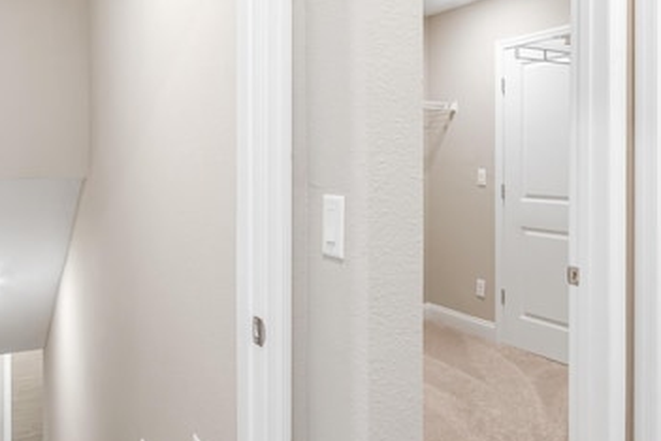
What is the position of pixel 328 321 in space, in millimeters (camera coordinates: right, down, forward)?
(-3, 203, 1346)

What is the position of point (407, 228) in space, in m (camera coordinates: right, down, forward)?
(0.14, 0.02, 1.25)

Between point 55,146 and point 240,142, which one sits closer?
point 240,142

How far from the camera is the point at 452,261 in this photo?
17.0ft

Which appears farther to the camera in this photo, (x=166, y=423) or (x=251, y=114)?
(x=166, y=423)

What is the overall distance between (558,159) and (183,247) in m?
2.84

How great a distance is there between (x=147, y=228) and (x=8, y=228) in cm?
216

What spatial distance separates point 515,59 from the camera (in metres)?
4.52

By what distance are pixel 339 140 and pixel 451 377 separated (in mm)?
2876

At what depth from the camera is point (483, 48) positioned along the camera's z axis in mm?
4821

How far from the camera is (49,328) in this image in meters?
5.74

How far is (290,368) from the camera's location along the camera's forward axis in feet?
4.69

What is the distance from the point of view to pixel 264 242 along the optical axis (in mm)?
1405

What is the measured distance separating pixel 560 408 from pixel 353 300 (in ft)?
8.48

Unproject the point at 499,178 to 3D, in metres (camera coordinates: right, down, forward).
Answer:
(1.19, -0.30, 4.68)

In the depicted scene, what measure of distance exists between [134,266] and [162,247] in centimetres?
52

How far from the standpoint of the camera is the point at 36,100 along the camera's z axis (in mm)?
3790

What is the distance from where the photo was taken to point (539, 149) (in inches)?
172

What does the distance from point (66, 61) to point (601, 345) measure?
321 cm

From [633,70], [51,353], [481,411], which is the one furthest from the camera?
[51,353]

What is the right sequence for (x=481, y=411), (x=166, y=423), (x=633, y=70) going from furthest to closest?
(x=481, y=411) → (x=166, y=423) → (x=633, y=70)

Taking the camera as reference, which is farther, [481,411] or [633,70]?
[481,411]

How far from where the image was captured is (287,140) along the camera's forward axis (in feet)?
4.62
